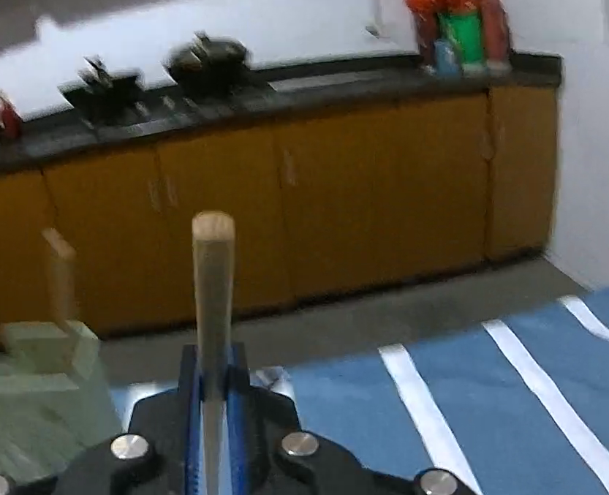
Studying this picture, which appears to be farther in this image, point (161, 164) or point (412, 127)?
point (412, 127)

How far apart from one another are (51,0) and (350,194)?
58.45 inches

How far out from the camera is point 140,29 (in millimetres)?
1624

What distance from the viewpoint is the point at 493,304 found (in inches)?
62.28

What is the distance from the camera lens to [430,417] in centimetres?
38.0

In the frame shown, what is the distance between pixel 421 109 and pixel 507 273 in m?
0.80

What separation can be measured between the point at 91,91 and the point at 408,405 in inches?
55.29

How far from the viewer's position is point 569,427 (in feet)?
1.10

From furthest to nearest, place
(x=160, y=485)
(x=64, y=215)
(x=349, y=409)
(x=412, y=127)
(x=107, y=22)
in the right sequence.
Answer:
(x=107, y=22) > (x=412, y=127) > (x=64, y=215) > (x=349, y=409) > (x=160, y=485)

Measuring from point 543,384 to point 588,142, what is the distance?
1443 mm

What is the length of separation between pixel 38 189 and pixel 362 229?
43.51 inches

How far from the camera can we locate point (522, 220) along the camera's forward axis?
1.70 metres

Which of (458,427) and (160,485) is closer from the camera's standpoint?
(160,485)

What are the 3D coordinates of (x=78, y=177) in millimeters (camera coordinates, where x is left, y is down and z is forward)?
(705, -226, 1276)

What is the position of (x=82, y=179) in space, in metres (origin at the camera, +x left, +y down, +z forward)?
(0.691, -0.219, 1.282)

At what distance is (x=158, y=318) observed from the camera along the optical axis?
1.54 metres

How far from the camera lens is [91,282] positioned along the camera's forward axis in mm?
1428

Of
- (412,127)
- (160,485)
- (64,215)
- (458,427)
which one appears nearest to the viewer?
(160,485)

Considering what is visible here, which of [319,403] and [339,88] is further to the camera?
[339,88]

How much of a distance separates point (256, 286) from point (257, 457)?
1.51m

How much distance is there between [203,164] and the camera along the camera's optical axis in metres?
1.35

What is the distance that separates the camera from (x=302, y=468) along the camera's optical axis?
70 mm

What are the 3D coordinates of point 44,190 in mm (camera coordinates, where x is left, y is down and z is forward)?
(826, -189, 1263)
